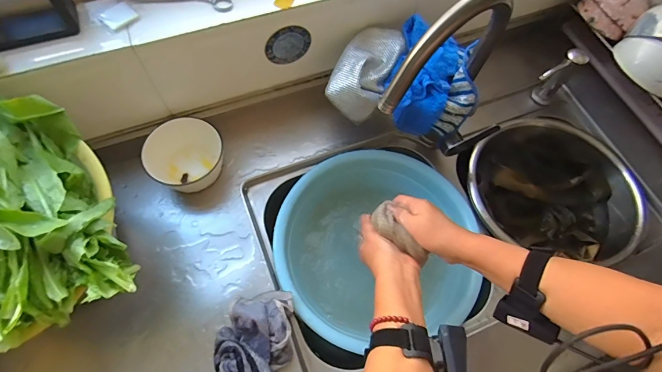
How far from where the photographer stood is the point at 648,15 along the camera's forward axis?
64.4 cm

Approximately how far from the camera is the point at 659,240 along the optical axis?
2.149 ft

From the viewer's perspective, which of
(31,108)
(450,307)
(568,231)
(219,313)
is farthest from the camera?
(568,231)

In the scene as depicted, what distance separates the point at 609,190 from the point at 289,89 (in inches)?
25.10

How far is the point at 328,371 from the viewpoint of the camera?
54.0cm

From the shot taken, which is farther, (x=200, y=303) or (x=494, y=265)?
(x=200, y=303)

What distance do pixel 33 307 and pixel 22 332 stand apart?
29mm

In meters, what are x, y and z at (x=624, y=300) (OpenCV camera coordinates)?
(0.286, 0.111, 0.360)

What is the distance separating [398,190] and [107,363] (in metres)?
0.547

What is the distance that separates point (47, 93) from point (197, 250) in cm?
29.8

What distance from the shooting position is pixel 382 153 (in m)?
0.681

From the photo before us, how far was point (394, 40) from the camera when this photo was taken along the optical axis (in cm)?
59.9

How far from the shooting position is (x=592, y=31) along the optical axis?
72.4cm

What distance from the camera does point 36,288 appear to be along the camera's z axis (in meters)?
0.386

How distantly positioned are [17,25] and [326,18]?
1.364 feet

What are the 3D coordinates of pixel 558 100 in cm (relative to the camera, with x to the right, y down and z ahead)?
(46.5, -17.4, 75.5)

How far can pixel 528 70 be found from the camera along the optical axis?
0.806m

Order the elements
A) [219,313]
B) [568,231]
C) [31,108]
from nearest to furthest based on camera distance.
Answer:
[31,108], [219,313], [568,231]

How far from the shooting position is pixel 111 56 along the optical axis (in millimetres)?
488

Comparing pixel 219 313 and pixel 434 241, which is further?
pixel 219 313

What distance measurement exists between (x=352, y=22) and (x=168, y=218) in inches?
17.65

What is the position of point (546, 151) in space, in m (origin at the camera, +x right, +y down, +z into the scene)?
(0.433, -0.068, 0.744)

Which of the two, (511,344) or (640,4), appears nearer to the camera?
(511,344)
